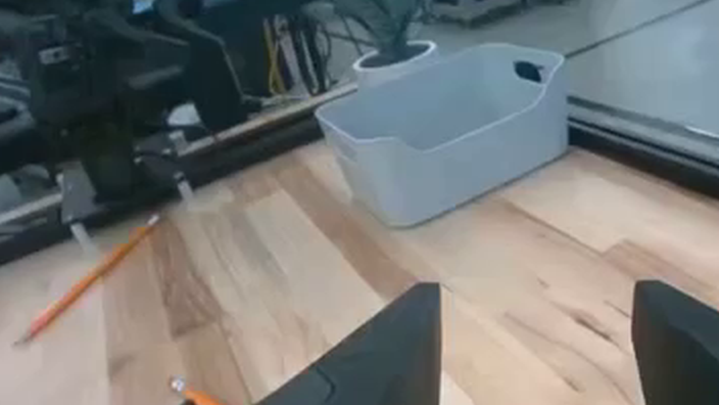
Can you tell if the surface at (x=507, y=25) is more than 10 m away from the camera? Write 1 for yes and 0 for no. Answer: 0
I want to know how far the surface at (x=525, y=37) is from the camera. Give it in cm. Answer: Somewhere near 418 cm.
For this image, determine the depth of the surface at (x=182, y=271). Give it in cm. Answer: It's about 59 cm away.
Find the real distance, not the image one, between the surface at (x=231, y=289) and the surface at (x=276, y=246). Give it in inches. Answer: ~2 in
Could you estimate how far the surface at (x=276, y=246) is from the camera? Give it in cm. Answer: I'd estimate 57 cm.
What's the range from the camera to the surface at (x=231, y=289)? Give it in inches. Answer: It's about 21 in away.
